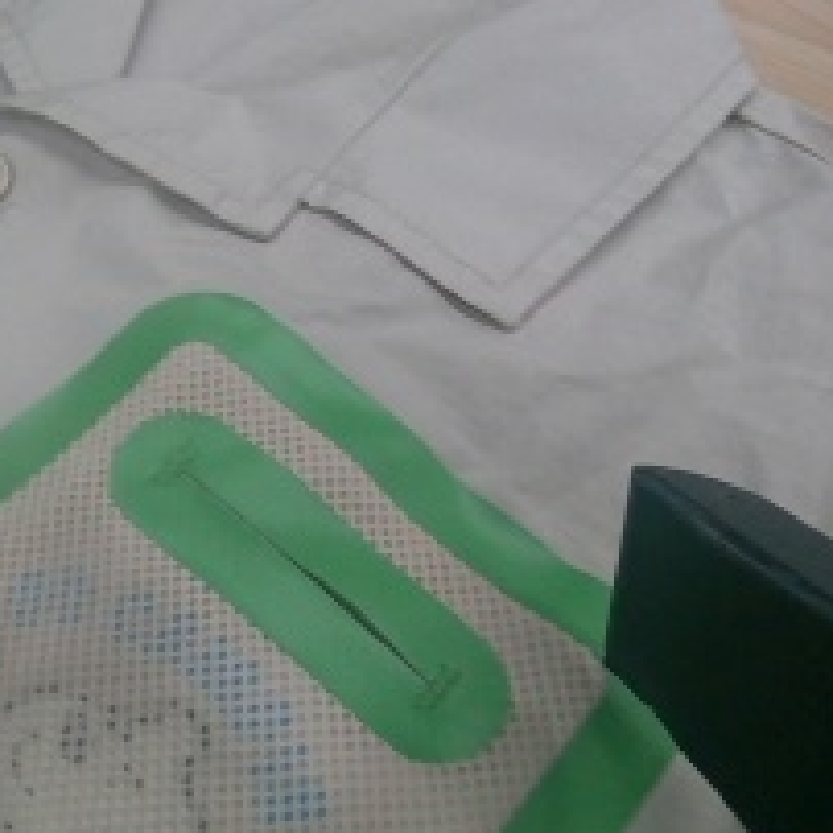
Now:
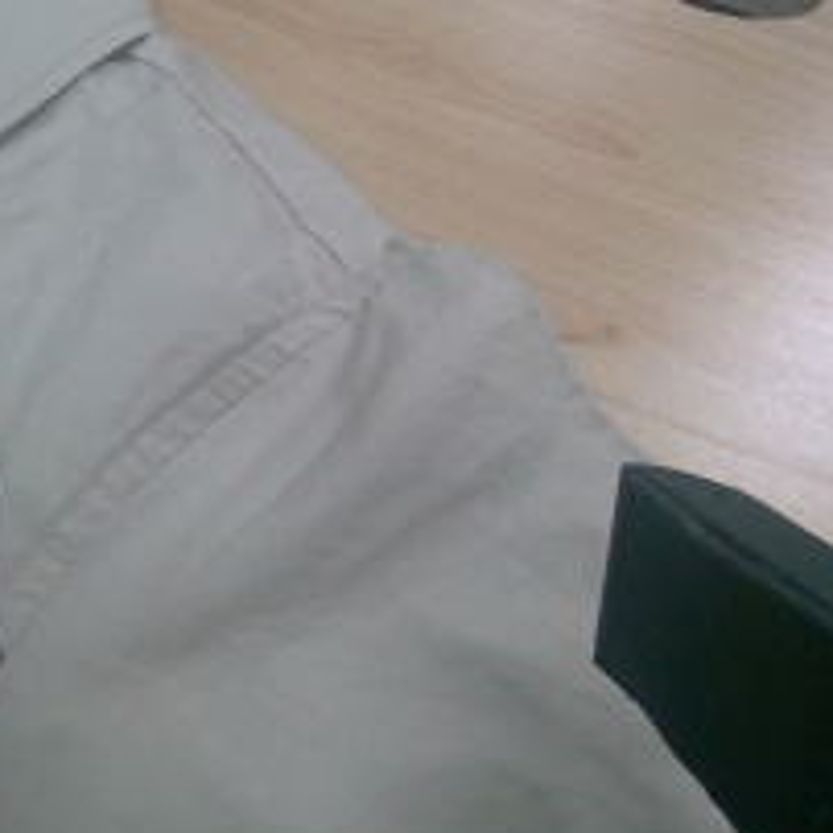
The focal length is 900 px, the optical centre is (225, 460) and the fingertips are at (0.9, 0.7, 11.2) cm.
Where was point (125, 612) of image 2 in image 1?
out of view
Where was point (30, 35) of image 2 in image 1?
[624, 87]
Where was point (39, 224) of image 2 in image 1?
[710, 372]
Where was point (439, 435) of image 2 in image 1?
out of view
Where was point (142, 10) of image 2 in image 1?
[738, 54]
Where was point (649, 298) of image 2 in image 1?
out of view
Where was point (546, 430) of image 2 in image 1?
out of view
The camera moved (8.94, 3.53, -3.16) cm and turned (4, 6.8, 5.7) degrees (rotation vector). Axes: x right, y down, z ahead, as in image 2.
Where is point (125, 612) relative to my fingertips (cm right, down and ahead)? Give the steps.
Same point in image 1: out of view, so can't triangulate
Depth ≈ 12.7 cm
Right of the camera = (x − centre x) × depth ÷ focal length = (125 − 225) × 12.7 ÷ 900 = -1.4 cm
Down from the camera = (y − centre y) × depth ÷ focal length = (612 − 460) × 12.7 ÷ 900 = 2.1 cm
Offset = (right, down, depth) − fingertips = (-1.4, 2.1, 12.7) − (0.9, 0.7, 11.2) = (-2.3, 1.4, 1.5) cm
Would closing now pinch that exact spot? no
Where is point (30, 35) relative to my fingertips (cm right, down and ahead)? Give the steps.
Same point in image 1: (624, 87)
Lens distortion: small
Without the rotation = (624, 87) rotated by (-4, -6.8, -5.7) degrees = (461, 142)
Disparity in x = 461 − 30 = 431 px
Pixels from centre = 461 − 225 = 236 px
Depth = (focal length × move right − pixels from centre × move ahead) ÷ disparity = (900 × 8.94 − 236 × (-3.16)) ÷ 431 = (8046 − (-745.76)) ÷ 431 = 8791.76 ÷ 431 = 20.4 cm
Right of the camera = (x − centre x) × depth ÷ focal length = (30 − 225) × 20.4 ÷ 900 = -4.4 cm
Down from the camera = (y − centre y) × depth ÷ focal length = (35 − 460) × 20.4 ÷ 900 = -9.6 cm
Offset = (right, down, depth) − fingertips = (-4.4, -9.6, 20.4) − (0.9, 0.7, 11.2) = (-5.3, -10.3, 9.2) cm
Would closing now pinch that exact spot? no
